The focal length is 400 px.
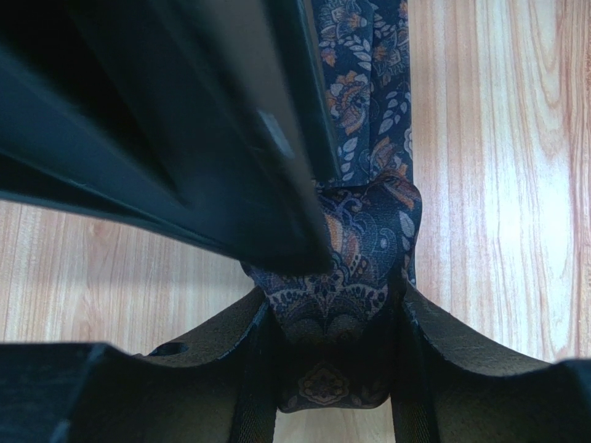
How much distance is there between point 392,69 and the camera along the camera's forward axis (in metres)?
0.152

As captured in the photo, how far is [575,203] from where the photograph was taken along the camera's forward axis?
0.465ft

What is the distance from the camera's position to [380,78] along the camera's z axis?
0.502ft

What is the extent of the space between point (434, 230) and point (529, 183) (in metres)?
0.041

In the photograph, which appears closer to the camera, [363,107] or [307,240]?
[307,240]

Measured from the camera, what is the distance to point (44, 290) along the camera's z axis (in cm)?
17.8

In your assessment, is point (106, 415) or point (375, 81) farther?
point (375, 81)

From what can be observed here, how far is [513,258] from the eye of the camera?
14.4 centimetres

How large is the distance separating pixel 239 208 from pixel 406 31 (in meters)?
0.118

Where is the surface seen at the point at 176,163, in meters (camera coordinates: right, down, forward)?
(-0.019, -0.009, 0.066)

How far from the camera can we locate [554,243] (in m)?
0.142

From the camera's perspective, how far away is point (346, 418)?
0.489ft

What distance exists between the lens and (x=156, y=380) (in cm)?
4.6

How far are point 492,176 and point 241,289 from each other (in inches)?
4.28

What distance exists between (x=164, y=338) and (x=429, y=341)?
120 mm

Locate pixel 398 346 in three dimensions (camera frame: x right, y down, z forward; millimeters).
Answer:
(27, 33, 103)

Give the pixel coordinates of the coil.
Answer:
(356, 240)

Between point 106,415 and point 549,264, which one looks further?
point 549,264

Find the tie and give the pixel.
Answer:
[375, 83]
